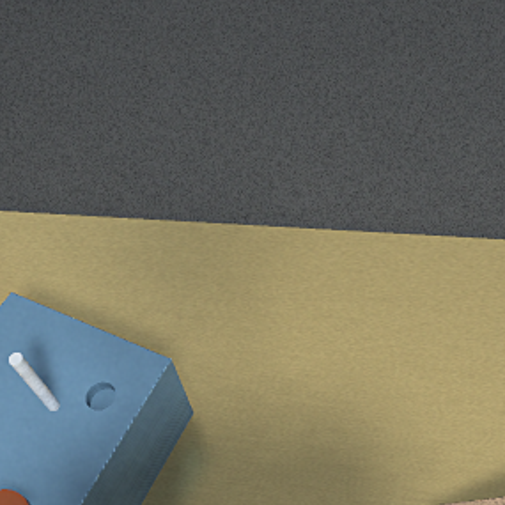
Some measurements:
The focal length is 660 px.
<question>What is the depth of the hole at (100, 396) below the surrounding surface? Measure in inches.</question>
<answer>0.3 in.</answer>
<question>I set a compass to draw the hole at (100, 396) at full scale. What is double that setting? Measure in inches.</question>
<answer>0.6 in.</answer>
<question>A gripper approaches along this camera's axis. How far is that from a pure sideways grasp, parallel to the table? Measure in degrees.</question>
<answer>52°.</answer>
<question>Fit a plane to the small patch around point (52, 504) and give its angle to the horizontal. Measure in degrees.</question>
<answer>0°.</answer>
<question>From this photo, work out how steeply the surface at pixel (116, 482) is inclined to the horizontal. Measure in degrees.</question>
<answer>90°.</answer>
